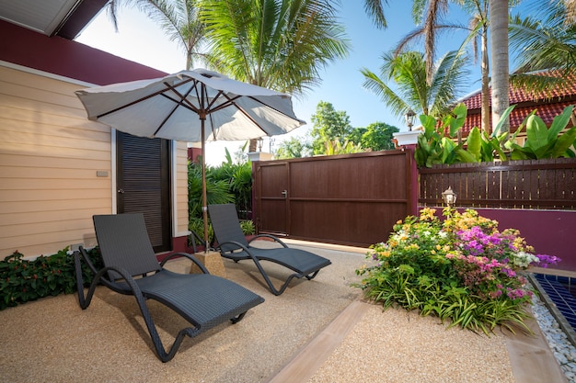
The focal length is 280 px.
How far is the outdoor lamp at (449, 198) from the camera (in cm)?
464.1
